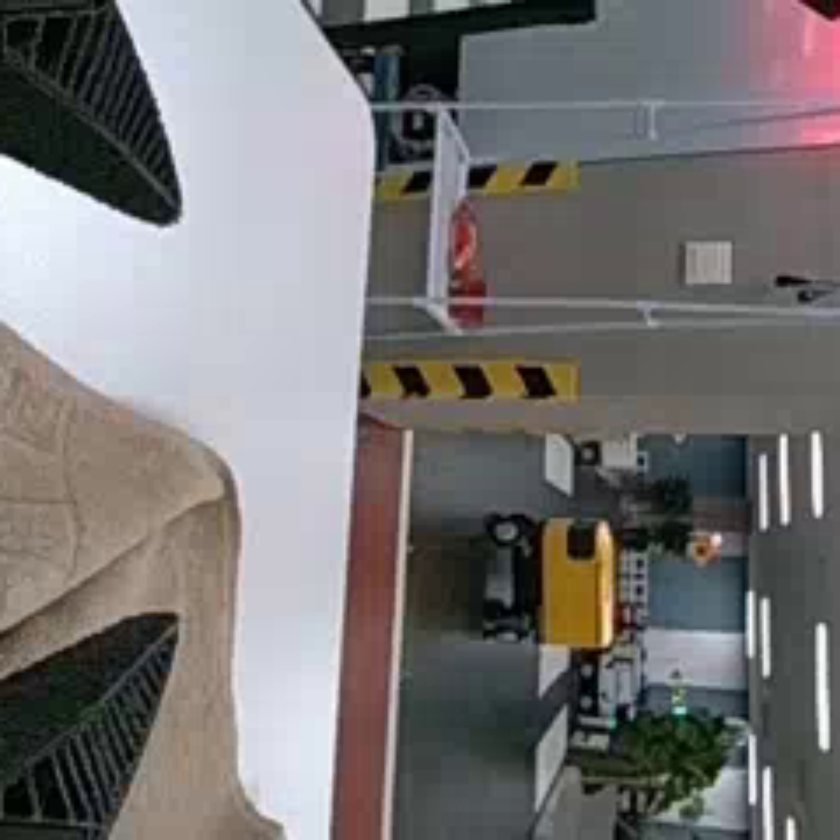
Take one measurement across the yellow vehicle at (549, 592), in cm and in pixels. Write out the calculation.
Real size: about 72.5 cm
Edge pixels: (548, 641), (553, 518)
Apparent size = sqrt((553 - 548)^2 + (641 - 518)^2) = 123 px
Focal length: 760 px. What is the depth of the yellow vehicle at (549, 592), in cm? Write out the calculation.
Depth = focal length * real size / apparent size = 760 * 72.5 / 123 = 448.0 cm
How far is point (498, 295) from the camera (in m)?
2.268
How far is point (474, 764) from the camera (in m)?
4.322
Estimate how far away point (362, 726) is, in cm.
273.2
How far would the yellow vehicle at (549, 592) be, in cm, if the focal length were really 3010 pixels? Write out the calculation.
Depth = focal length * real size / apparent size = 3010 * 72.5 / 123 = 1774.2 cm
